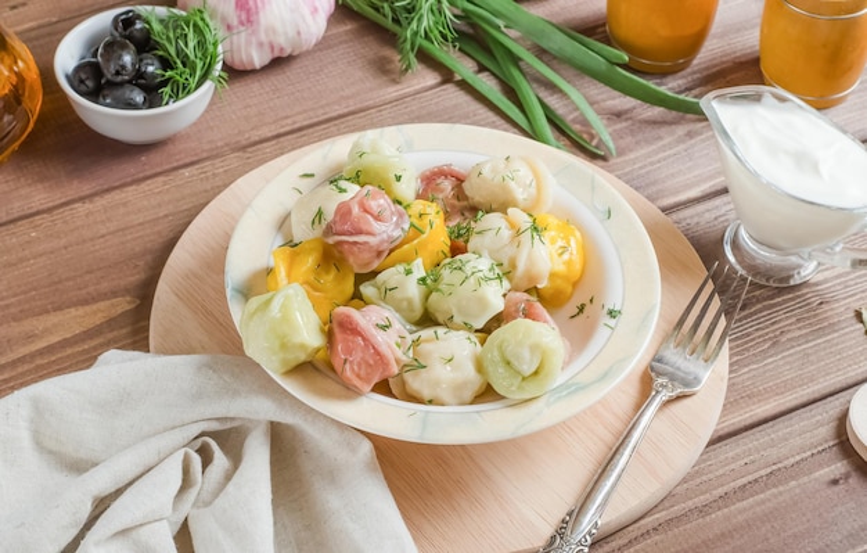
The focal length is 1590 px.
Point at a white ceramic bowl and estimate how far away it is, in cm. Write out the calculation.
Location: (574, 319)
Edge pixels: (229, 257), (657, 311)
Apparent span = sqrt((657 - 229)^2 + (311 - 257)^2) = 431 px
Actual span ≈ 21.1 cm
Depth = focal length * actual span / apparent span = 1590 * 21.1 / 431 = 77.8 cm
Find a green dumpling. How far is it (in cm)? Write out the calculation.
Location: (281, 329)
Edge pixels: (281, 373), (284, 286)
Apparent span = sqrt((284 - 281)^2 + (373 - 286)^2) = 87 px
Actual span ≈ 4.0 cm
Depth = focal length * actual span / apparent span = 1590 * 4.0 / 87 = 73.1 cm
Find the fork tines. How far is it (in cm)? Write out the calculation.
Location: (705, 301)
Edge pixels: (689, 354), (734, 269)
Apparent span = sqrt((734 - 689)^2 + (354 - 269)^2) = 96 px
Actual span ≈ 5.0 cm
Depth = focal length * actual span / apparent span = 1590 * 5.0 / 96 = 82.8 cm
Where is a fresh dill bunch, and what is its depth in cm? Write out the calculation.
Location: (186, 50)
Edge pixels: (175, 10), (195, 89)
Apparent span = sqrt((195 - 175)^2 + (89 - 10)^2) = 81 px
Actual span ≈ 4.7 cm
Depth = focal length * actual span / apparent span = 1590 * 4.7 / 81 = 92.3 cm
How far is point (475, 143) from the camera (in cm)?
85.2
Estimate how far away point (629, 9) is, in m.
0.966
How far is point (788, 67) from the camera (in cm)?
95.2
